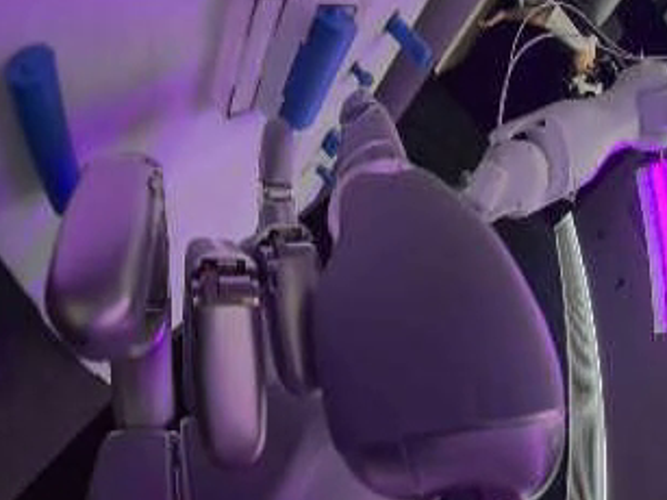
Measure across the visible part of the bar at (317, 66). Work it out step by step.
Actual span ≈ 2.2 cm
Edges: (297, 57), (336, 75)
Apparent span = √((336 - 297)² + (75 - 57)²) = 43 px
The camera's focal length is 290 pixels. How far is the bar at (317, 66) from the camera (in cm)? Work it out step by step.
Distance from the camera = focal length · actual span / apparent span = 290 · 2.2 / 43 = 14.8 cm
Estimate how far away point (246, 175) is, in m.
0.221
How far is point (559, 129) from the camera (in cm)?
32.9
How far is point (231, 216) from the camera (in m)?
0.245
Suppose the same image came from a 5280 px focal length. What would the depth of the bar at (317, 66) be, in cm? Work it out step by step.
Distance from the camera = focal length · actual span / apparent span = 5280 · 2.2 / 43 = 270.1 cm
